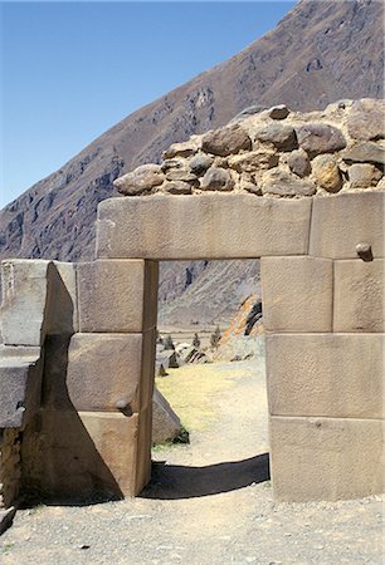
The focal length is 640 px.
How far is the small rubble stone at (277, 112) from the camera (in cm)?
594.9
